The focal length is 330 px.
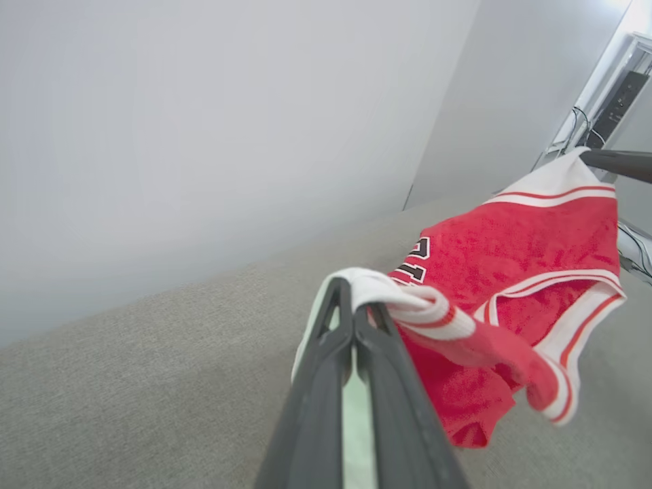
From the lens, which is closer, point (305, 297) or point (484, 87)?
point (305, 297)

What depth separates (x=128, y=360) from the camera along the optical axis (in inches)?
11.13

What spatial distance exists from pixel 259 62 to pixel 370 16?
0.152m

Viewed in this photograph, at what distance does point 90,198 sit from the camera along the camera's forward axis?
1.140 ft

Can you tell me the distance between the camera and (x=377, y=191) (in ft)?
1.974

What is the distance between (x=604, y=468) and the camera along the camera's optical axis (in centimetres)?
26.4

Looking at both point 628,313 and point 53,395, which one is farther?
point 628,313

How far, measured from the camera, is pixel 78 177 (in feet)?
1.081

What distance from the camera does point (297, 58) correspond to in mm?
370

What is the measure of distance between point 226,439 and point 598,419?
0.335 metres

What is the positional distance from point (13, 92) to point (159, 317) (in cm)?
21.5

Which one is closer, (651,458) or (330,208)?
(651,458)

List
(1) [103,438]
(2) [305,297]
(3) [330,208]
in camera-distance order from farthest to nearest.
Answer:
1. (3) [330,208]
2. (2) [305,297]
3. (1) [103,438]

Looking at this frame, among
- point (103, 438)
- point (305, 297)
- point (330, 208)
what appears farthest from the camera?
point (330, 208)

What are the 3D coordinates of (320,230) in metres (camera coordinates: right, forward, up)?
(-0.009, 0.574, 0.023)

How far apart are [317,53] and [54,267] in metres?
0.370

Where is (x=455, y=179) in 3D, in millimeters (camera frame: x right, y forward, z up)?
(292, 733, 146)

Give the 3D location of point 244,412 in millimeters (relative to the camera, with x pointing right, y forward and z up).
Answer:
(-62, 261, -128)

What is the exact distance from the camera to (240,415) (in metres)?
0.259

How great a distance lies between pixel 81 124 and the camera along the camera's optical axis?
30.4 centimetres

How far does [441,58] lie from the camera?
0.493 metres

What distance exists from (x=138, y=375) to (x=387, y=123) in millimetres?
446
